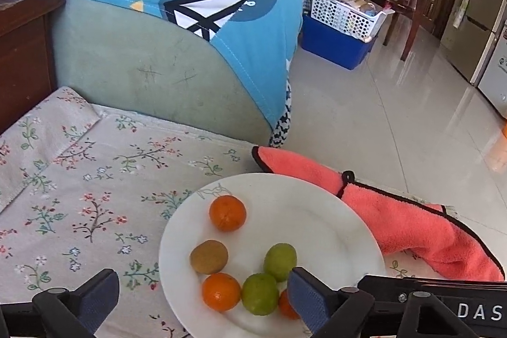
**Question:** To reach the pink towel at (x=402, y=216) from the image centre, should the gripper move away from or towards the image's right edge?
[A] away from [B] towards
**Answer:** [B] towards

**Question:** If the pink towel at (x=402, y=216) were pushed directly away from the centre of the photo, which way would it move in the image, left or right?
[A] left [B] right
**Answer:** [B] right

